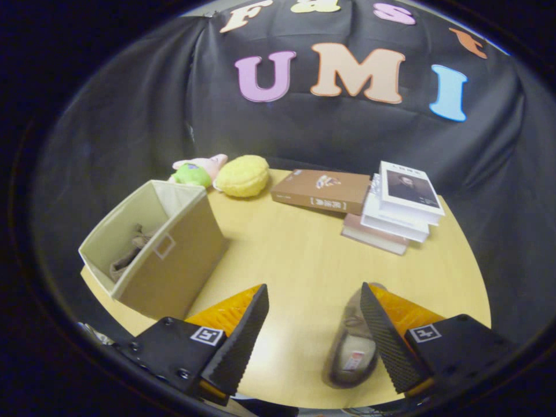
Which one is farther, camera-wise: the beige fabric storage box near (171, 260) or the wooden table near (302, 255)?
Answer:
the wooden table
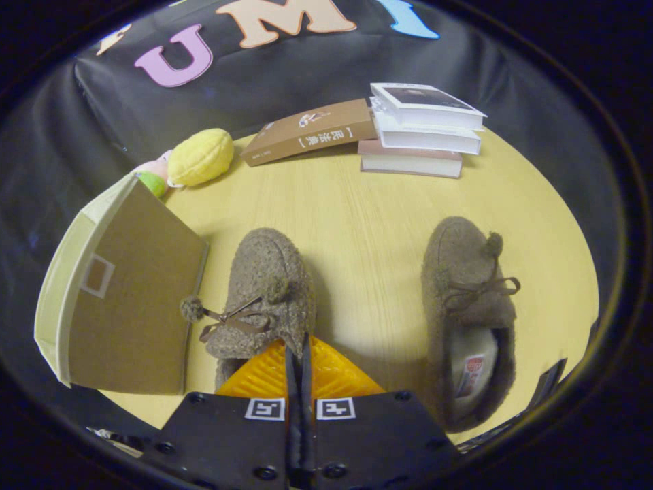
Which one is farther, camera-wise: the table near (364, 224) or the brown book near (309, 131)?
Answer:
the brown book
